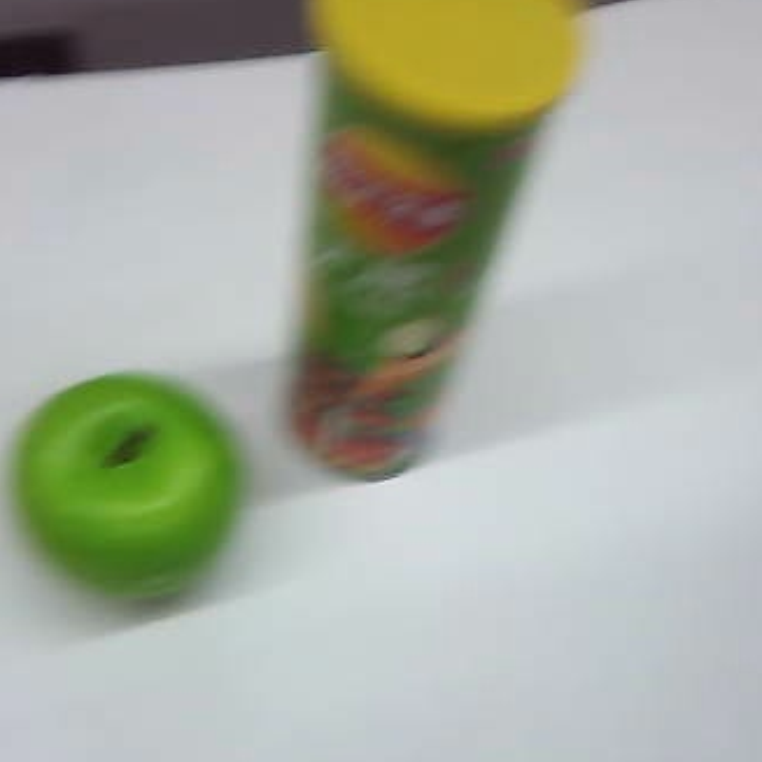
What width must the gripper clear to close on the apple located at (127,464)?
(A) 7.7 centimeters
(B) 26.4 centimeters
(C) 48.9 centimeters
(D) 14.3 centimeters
A
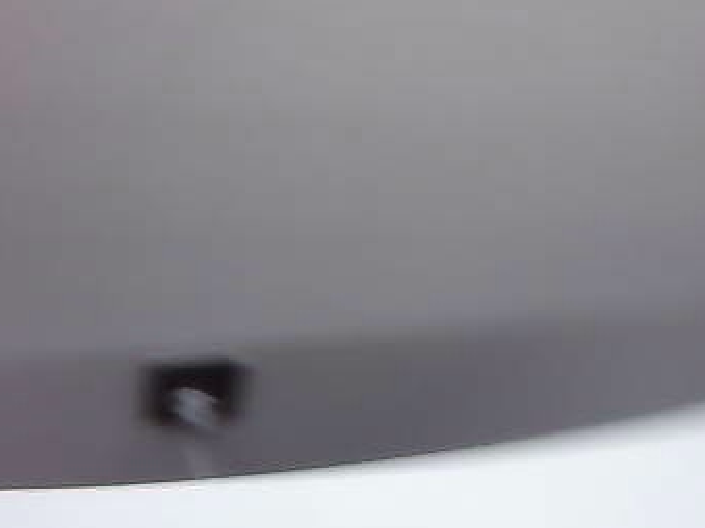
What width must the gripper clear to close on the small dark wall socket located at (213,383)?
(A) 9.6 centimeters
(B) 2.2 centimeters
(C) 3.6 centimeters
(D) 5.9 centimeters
A
